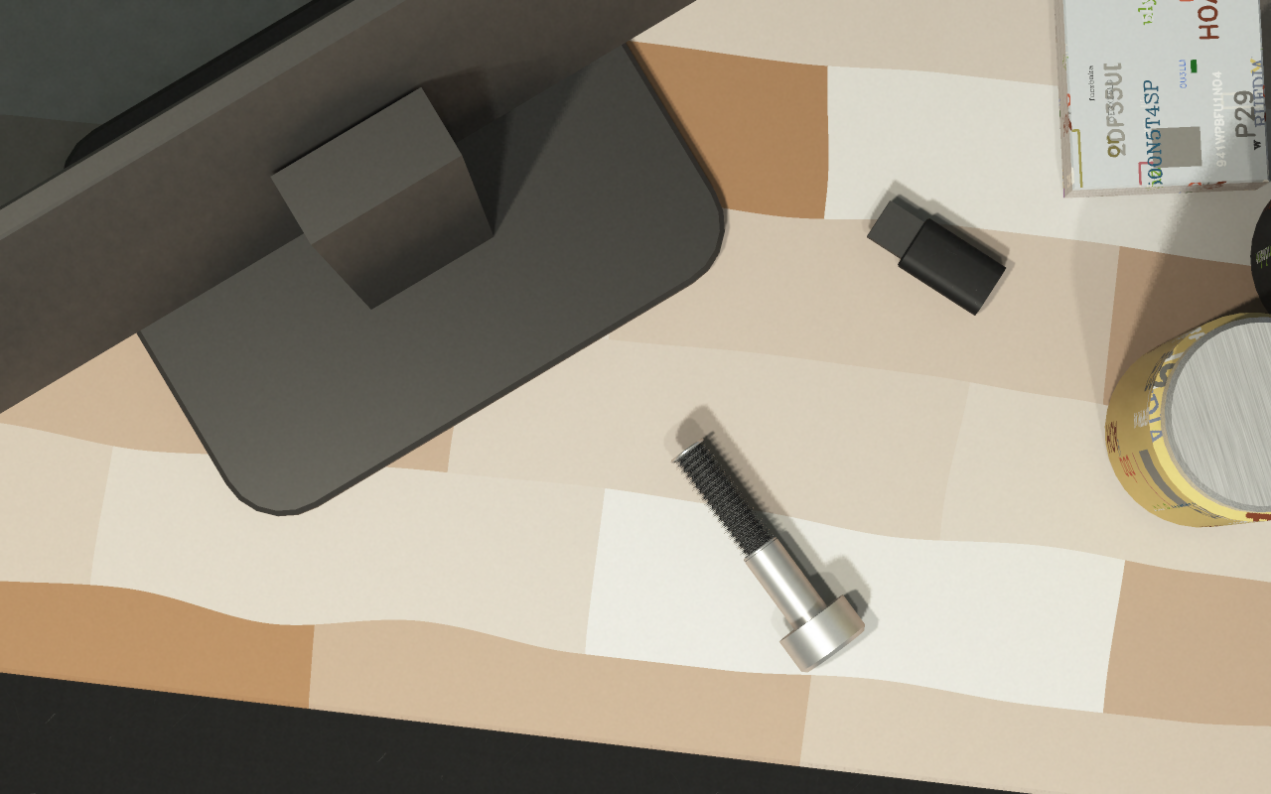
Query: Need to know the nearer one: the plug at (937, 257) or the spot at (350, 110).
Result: Of the plug at (937, 257) and the spot at (350, 110), the lower depth value goes to the spot at (350, 110).
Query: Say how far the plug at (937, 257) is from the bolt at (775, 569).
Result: The actual distance between the plug at (937, 257) and the bolt at (775, 569) is close to 14 centimetres.
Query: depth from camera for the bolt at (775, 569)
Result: From where the picture was taken, the bolt at (775, 569) is about 142 centimetres away.
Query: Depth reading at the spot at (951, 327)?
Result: The spot at (951, 327) sits 144 centimetres from the camera.
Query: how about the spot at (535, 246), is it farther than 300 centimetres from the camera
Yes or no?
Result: no
